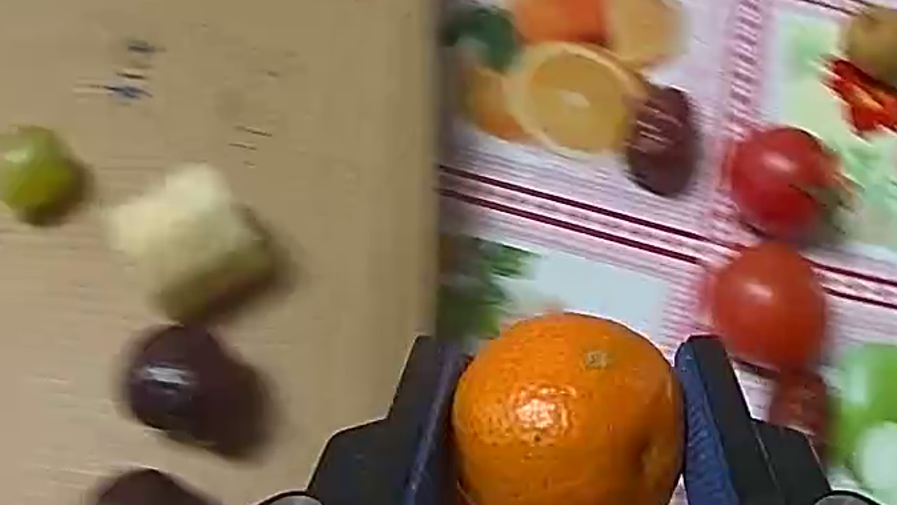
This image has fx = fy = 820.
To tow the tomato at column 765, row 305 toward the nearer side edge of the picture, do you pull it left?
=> no
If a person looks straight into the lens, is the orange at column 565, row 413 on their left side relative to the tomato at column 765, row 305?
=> no
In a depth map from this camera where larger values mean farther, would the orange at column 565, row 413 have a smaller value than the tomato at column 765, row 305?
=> yes
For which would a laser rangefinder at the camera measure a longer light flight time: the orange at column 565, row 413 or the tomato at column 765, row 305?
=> the tomato
